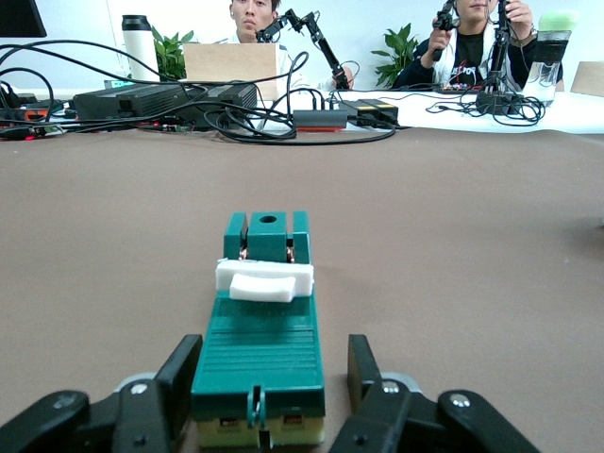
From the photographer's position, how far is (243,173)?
0.414 metres

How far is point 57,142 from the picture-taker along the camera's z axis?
1.803ft

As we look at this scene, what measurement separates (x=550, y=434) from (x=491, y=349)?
4.2 centimetres

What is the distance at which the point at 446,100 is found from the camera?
1.024m

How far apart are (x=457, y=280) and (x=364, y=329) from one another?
76 millimetres

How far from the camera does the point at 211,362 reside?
0.412 feet

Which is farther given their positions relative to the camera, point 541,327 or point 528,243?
point 528,243

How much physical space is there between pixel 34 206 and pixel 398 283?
12.86 inches

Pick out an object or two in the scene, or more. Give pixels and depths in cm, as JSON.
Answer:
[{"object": "switch", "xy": [260, 350], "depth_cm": 13.0}]

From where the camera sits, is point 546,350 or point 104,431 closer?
point 104,431

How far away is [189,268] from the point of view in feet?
0.776

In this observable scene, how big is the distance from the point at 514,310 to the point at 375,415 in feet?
0.453

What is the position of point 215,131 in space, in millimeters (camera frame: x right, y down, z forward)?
(-151, -167, 616)

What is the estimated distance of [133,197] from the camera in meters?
0.349

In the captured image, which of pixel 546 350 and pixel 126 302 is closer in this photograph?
pixel 546 350

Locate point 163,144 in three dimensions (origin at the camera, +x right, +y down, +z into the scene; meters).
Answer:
(-0.207, -0.126, 0.536)

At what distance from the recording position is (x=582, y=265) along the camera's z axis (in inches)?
9.29

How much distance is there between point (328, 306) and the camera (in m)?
0.202
